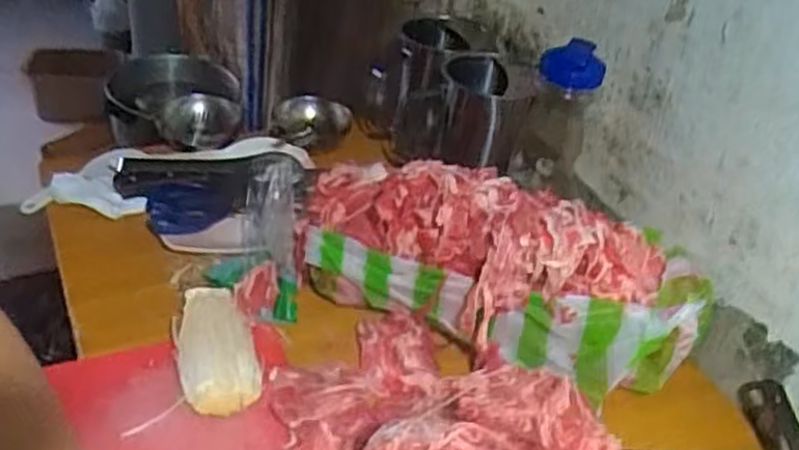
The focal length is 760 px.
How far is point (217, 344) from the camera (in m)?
0.717
